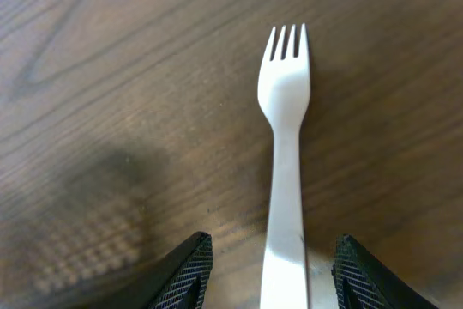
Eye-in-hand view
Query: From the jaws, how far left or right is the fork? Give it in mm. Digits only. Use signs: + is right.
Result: +6
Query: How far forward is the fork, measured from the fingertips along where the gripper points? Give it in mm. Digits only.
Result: 68
